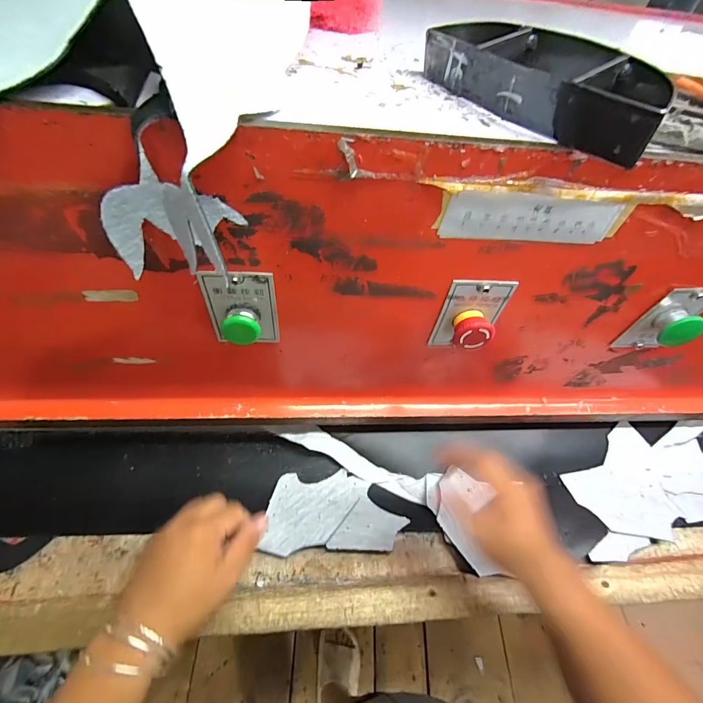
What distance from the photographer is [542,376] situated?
450 mm

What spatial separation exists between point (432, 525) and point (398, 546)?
0.167 ft

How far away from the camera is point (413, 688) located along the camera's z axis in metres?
1.016

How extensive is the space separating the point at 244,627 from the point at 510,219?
0.435 m

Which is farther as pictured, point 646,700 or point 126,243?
point 646,700

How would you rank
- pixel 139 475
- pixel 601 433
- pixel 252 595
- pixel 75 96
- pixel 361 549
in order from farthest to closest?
1. pixel 601 433
2. pixel 139 475
3. pixel 361 549
4. pixel 252 595
5. pixel 75 96

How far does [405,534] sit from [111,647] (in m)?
0.310

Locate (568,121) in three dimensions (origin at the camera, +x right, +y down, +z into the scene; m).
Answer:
(0.134, -0.141, 0.220)

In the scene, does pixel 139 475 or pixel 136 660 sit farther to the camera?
pixel 139 475

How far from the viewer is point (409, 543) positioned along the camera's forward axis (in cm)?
44.3

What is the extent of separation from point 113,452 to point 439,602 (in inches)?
17.57

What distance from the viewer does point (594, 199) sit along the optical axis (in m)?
0.249

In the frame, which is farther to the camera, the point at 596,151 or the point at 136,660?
the point at 136,660

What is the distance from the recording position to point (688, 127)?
0.777 ft

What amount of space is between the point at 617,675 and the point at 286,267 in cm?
40.9

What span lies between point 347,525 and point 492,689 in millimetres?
1020

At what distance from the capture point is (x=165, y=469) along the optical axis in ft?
1.568

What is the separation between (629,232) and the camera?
0.279 meters

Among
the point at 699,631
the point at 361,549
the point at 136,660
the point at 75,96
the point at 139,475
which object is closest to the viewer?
the point at 75,96

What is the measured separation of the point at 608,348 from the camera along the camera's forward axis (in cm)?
40.7

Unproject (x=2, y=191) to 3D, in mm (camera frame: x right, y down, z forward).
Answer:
(-219, -101, 224)

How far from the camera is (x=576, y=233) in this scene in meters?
0.274

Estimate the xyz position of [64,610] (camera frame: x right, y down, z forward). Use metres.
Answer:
(-0.273, 0.246, 0.338)
